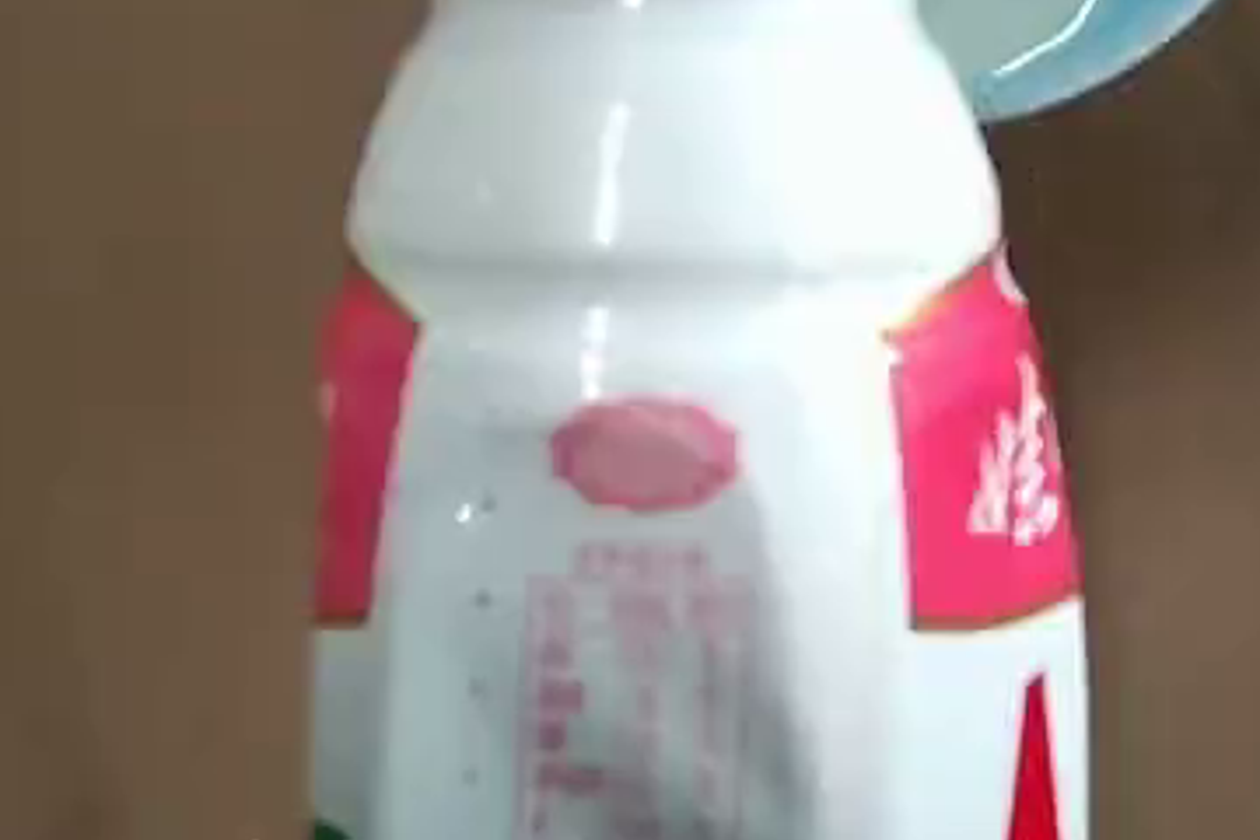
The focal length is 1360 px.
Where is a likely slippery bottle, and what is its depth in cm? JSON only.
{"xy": [701, 663], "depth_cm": 8.4}
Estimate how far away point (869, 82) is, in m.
0.092
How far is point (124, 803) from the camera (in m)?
0.245
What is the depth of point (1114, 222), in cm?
21.2
